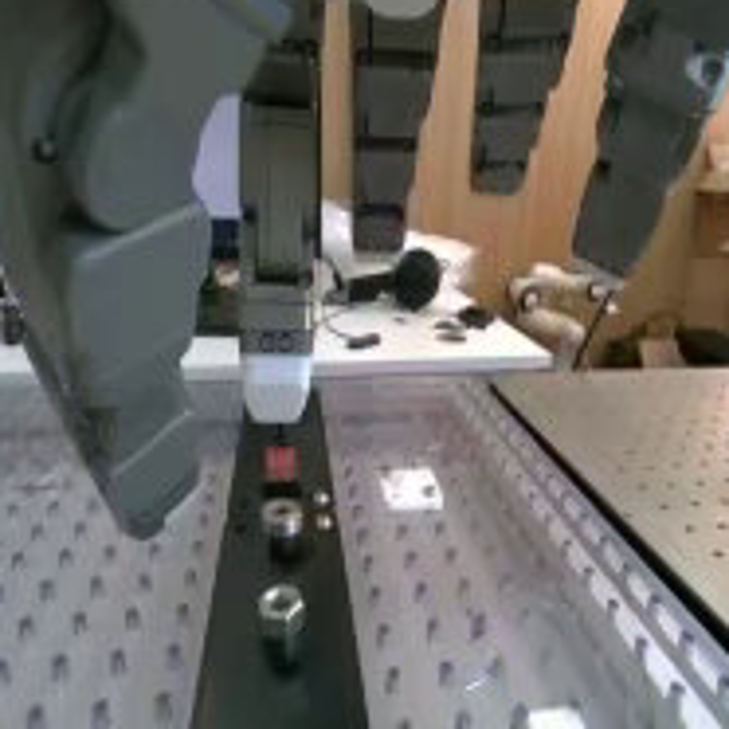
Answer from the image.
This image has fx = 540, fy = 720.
**Distance from camera to the spot at pixel (672, 425): does it exceed 90 cm?**
Nope.

**How far back from the lens is the spot at pixel (562, 425) (centimeters)?**
48.7 cm.

**Compute the depth of the spot at pixel (582, 111) in camera coordinates. (Unit: centimeters)**
282.7 cm.

